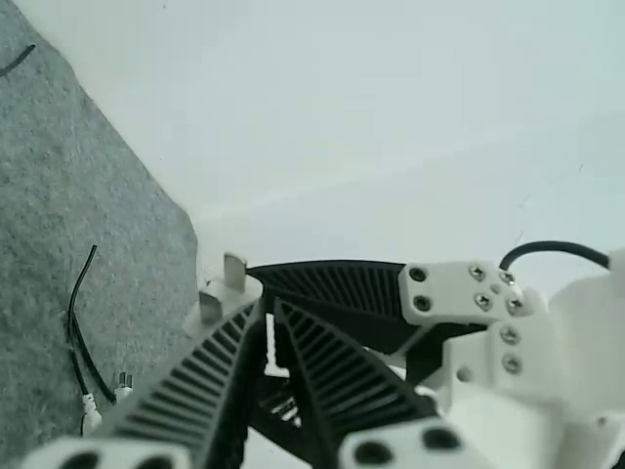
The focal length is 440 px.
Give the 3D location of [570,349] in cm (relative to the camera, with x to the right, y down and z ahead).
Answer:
(7.7, 3.3, 13.0)

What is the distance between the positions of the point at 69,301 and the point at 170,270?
0.242 metres

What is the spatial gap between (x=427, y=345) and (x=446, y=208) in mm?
509

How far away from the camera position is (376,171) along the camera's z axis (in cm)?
67.0

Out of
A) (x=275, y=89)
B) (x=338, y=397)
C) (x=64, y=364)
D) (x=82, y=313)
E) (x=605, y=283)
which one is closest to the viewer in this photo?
(x=338, y=397)

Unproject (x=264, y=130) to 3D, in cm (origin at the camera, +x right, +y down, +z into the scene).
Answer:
(-6.0, -13.7, 56.8)

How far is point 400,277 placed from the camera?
15.0 centimetres

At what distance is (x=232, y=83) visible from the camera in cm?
50.0

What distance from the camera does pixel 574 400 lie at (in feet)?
0.405

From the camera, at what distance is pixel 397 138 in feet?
2.007

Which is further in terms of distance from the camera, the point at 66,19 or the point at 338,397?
the point at 66,19

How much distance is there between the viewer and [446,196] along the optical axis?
0.635 meters

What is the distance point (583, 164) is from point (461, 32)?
26.9 cm

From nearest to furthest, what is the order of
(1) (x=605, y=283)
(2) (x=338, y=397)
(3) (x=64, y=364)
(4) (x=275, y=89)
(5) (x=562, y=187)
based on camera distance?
(2) (x=338, y=397), (1) (x=605, y=283), (3) (x=64, y=364), (4) (x=275, y=89), (5) (x=562, y=187)

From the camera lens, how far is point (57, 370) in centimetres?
33.2

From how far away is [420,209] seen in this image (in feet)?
2.102

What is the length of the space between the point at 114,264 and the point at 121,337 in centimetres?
7.7

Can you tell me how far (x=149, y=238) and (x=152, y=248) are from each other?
0.044 ft

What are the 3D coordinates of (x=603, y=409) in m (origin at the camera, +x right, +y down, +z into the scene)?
(0.078, 0.046, 0.117)

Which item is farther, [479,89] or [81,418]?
[479,89]

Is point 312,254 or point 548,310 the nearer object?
point 548,310

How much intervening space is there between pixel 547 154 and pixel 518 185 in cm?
5.7

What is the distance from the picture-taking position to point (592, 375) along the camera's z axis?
123 millimetres
